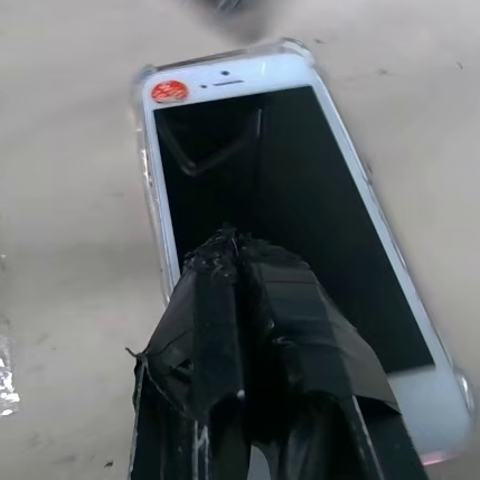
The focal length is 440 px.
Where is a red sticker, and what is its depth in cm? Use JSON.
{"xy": [169, 91], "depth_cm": 15.0}
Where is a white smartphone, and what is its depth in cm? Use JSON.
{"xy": [209, 113], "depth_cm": 14.5}
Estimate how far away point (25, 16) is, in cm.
17.0
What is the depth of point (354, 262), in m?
0.12
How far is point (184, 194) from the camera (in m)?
0.13
